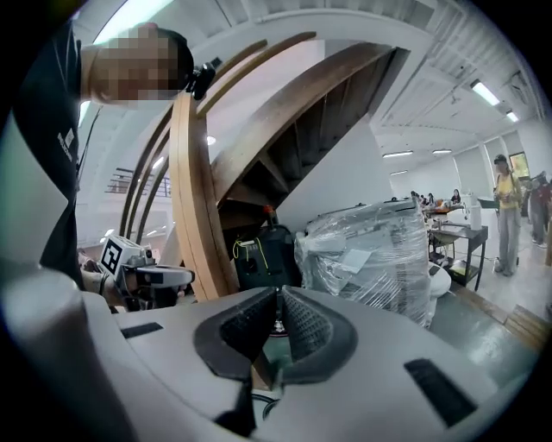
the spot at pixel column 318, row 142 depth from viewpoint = 121 cm.
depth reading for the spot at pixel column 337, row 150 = 181 cm.
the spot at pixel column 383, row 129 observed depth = 192 cm.
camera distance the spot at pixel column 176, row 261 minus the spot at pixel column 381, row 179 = -101 cm.
